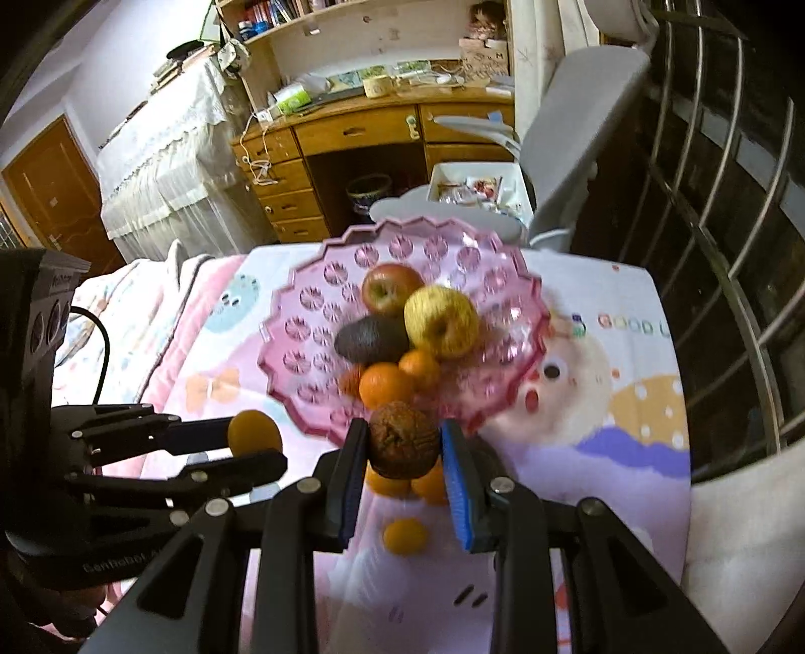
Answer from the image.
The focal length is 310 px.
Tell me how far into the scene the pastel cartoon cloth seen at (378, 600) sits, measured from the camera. Around 20.0 centimetres
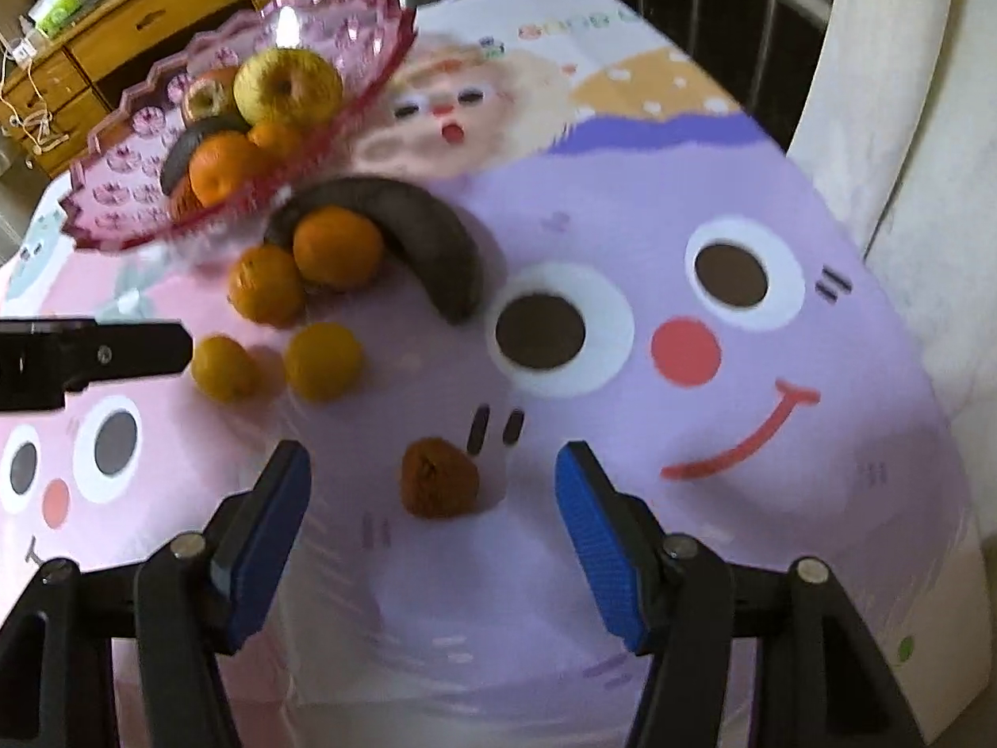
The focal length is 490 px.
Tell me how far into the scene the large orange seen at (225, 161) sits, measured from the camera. Around 23.5 centimetres
